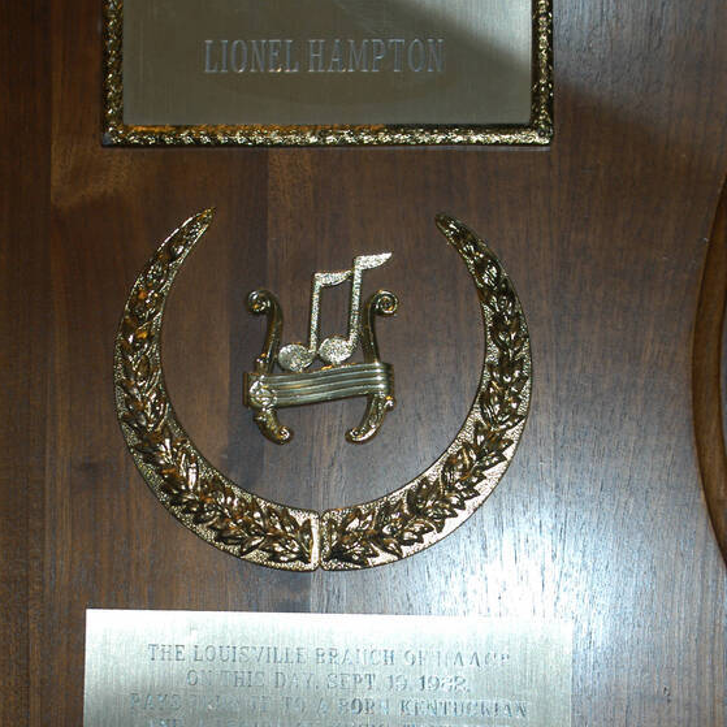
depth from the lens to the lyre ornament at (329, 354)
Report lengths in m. 0.498 m.
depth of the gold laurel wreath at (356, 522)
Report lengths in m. 0.497 m.
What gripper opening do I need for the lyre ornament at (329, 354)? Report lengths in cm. 4.7 cm.
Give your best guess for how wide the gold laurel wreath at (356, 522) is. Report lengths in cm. 10.3 cm.
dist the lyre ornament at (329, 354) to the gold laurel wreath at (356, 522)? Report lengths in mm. 44 mm.
